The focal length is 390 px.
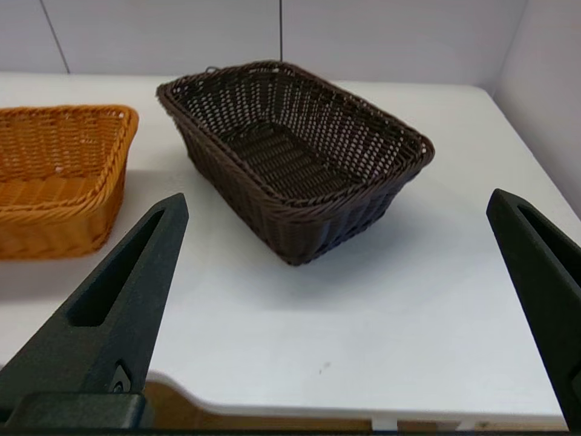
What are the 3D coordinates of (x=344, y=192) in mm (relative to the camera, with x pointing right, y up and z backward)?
(45, 21, -323)

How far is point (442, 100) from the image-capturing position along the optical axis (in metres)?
0.656

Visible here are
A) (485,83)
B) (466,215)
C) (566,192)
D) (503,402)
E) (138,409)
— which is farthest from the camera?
(485,83)

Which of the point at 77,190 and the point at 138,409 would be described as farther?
the point at 77,190

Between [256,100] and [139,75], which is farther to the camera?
[139,75]

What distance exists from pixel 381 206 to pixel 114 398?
0.347m

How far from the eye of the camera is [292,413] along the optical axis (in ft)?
0.906

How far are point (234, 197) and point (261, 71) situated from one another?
212 millimetres

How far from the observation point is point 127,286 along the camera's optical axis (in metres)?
0.086

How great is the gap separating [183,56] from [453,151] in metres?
0.497

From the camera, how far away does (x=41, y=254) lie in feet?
1.238

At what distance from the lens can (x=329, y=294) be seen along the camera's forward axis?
350 mm

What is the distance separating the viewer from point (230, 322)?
0.329 metres

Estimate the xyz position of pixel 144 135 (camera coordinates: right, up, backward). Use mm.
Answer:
(-208, 118, -566)

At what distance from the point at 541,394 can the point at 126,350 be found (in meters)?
0.310

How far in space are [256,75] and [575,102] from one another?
1.391 feet

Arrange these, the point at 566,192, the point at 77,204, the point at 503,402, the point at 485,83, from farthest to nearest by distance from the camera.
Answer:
the point at 485,83, the point at 566,192, the point at 77,204, the point at 503,402

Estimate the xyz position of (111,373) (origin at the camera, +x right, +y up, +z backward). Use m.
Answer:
(-0.034, -0.030, -0.075)

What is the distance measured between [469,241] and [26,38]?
803 mm

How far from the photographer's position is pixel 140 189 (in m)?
0.472

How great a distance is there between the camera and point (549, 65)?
0.557 metres

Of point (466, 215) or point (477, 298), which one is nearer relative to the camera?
point (477, 298)

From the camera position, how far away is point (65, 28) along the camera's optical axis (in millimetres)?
690
